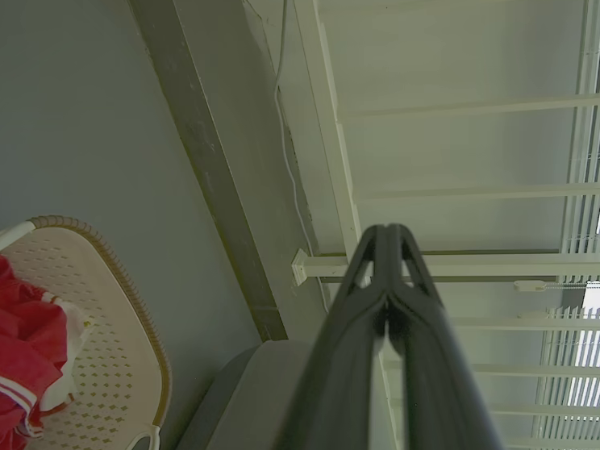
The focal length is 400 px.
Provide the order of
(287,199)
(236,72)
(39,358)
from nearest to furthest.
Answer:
(39,358) < (236,72) < (287,199)

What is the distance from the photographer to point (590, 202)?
2.735ft

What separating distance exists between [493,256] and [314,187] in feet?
1.735

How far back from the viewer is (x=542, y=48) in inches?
30.71

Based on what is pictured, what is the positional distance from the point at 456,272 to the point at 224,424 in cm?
59.1

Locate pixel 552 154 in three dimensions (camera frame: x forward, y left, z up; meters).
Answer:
(0.884, -0.626, 0.177)

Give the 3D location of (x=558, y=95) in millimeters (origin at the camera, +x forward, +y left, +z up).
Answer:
(796, -581, 295)

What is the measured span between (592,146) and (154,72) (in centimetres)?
89.9

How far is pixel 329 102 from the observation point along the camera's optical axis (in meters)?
0.773

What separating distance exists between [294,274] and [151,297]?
1.430ft

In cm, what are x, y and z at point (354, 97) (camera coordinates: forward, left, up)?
(97.7, -13.6, 32.1)

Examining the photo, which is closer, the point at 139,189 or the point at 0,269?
the point at 0,269

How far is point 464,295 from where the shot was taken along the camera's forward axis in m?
1.174

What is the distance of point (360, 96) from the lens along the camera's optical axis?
38.27 inches

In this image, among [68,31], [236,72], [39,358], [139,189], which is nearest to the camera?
[39,358]

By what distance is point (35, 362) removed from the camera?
0.426m

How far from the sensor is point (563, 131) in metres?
0.850

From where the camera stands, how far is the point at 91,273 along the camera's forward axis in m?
0.449

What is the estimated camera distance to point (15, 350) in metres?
0.413

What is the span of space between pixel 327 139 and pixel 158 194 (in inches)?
13.18

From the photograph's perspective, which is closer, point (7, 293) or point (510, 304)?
point (7, 293)

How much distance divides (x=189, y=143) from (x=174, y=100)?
0.264 ft

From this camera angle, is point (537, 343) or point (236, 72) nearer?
point (236, 72)
